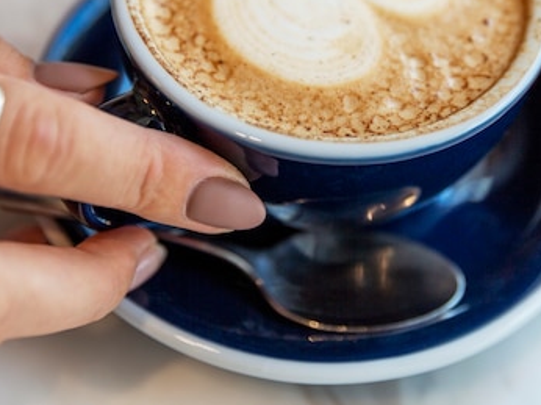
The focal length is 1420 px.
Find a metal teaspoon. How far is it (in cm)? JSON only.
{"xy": [279, 271], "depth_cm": 30.7}
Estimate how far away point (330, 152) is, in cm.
28.0
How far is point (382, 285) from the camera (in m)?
0.307
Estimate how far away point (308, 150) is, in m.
0.280
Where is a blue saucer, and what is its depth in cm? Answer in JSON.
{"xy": [468, 232], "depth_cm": 32.1}
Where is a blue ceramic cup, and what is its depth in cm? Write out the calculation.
Location: (332, 160)
Opposite edges: (132, 69), (529, 85)
Apparent size = sqrt((529 - 132)^2 + (85 - 69)^2) = 397 px
True size ≈ 8.2 cm
Distance = focal length * true size / apparent size = 1420 * 8.2 / 397 = 29.3 cm
